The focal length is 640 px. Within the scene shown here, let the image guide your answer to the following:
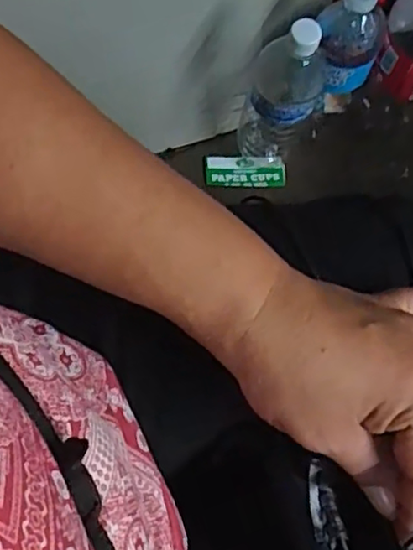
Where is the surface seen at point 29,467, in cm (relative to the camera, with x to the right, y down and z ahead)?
(-5.3, 5.7, 19.3)

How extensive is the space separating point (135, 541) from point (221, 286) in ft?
0.332

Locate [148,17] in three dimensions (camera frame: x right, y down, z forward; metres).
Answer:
(-0.063, -0.278, 0.671)

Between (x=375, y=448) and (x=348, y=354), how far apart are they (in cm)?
4.8

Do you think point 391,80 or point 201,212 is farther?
point 391,80

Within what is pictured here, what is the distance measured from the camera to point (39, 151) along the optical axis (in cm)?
23.3

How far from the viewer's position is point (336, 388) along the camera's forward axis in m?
0.248

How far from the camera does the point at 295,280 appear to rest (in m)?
0.268

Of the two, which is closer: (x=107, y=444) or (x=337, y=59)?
(x=107, y=444)

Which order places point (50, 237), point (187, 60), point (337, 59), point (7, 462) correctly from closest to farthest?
point (7, 462)
point (50, 237)
point (337, 59)
point (187, 60)

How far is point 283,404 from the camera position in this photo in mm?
257

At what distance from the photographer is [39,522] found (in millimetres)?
183

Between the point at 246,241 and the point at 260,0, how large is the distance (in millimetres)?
528

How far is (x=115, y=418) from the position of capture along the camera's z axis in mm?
277

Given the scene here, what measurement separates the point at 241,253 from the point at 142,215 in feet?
0.139

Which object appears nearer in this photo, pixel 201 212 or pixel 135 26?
pixel 201 212

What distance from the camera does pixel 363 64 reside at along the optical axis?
0.683 metres

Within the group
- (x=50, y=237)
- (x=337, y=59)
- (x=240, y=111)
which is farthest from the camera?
(x=240, y=111)

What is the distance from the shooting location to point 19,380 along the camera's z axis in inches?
9.66

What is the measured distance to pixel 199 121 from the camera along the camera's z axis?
2.685 feet

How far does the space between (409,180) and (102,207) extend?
69.1 cm

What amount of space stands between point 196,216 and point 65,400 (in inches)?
3.44

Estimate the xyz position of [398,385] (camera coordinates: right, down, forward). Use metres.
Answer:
(0.075, 0.043, 0.250)
